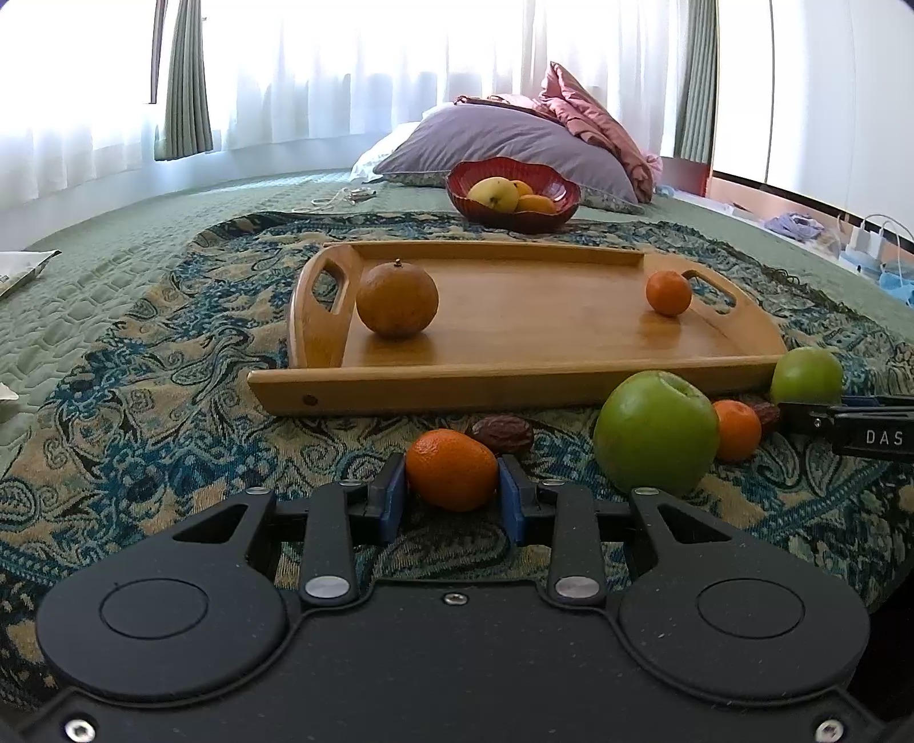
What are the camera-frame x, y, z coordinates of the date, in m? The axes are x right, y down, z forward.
[0.020, 0.032, 0.178]
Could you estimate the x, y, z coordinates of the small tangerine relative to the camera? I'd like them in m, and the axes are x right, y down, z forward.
[0.175, -0.054, 0.315]
